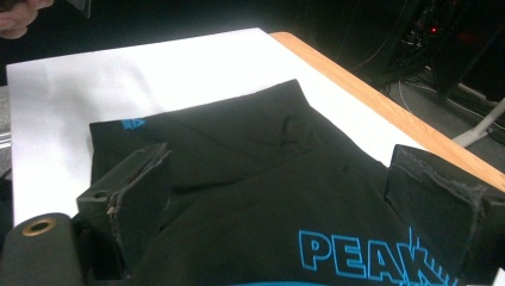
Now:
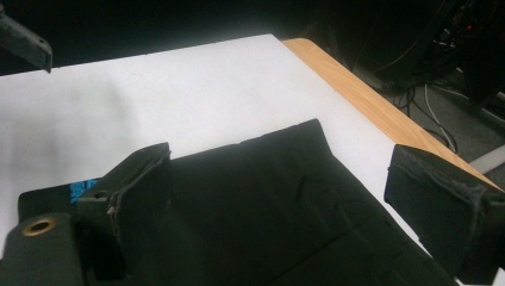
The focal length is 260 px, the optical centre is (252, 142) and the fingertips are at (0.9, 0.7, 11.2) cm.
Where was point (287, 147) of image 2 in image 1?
[269, 103]
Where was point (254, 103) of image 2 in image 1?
[246, 74]
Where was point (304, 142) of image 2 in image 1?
[284, 97]
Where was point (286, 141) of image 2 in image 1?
[268, 97]
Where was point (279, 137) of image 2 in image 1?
[262, 95]
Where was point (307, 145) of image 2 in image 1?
[287, 100]
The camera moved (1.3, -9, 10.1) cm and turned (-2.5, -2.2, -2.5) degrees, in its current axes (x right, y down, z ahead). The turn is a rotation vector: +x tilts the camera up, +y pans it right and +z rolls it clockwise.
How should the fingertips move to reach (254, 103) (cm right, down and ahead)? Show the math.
Same point in image 1: (246, 74)
Lens distortion: small
With the camera's turn undone = (246, 74) rotated by (2.5, 2.2, 2.5) degrees = (259, 62)
Shift in y = 62 - 103 = -41 px
Pixels from centre = 62 - 142 = -80 px
Depth = (focal length * move down - pixels from centre * move ahead) / shift = (260 * (-9) - (-80) * 10.1) / (-41) = (-2340 - (-808)) / (-41) = -1532 / (-41) = 37.4 cm
Right of the camera = (x - centre x) * depth / focal length = (254 - 252) * 37.4 / 260 = 0.3 cm
Down from the camera = (y - centre y) * depth / focal length = (103 - 142) * 37.4 / 260 = -5.6 cm
Offset = (right, down, depth) - fingertips = (0.3, -5.6, 37.4) - (0.9, 0.7, 11.2) = (-0.6, -6.3, 26.2) cm
Would closing now pinch that exact spot? no
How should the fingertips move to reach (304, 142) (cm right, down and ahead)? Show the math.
Same point in image 1: (284, 97)
Lens distortion: small
With the camera's turn undone = (284, 97) rotated by (2.5, 2.2, 2.5) degrees = (297, 87)
Shift in y = 87 - 142 = -55 px
Pixels from centre = 87 - 142 = -55 px
Depth = (focal length * move down - pixels from centre * move ahead) / shift = (260 * (-9) - (-55) * 10.1) / (-55) = (-2340 - (-555.5)) / (-55) = -1784.5 / (-55) = 32.4 cm
Right of the camera = (x - centre x) * depth / focal length = (304 - 252) * 32.4 / 260 = 6.5 cm
Down from the camera = (y - centre y) * depth / focal length = (142 - 142) * 32.4 / 260 = 0.0 cm
Offset = (right, down, depth) - fingertips = (6.5, 0.0, 32.4) - (0.9, 0.7, 11.2) = (5.6, -0.7, 21.2) cm
Would closing now pinch that exact spot? no
